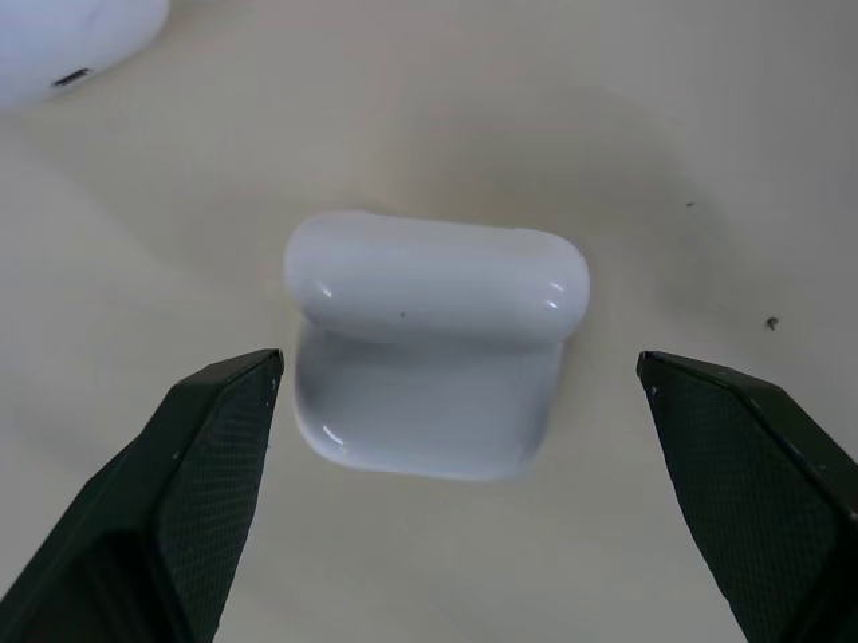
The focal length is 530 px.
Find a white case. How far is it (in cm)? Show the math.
Pixel: (437, 355)
Opposite edges: (301, 334), (561, 362)
Span in pixels = √((561 - 301)² + (362 - 334)²) = 262 px
Actual span ≈ 4.9 cm
Distance = focal length × actual span / span in pixels = 530 × 4.9 / 262 = 9.9 cm
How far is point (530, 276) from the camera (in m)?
0.094
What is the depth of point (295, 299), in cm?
9.8
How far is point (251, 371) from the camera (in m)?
0.085
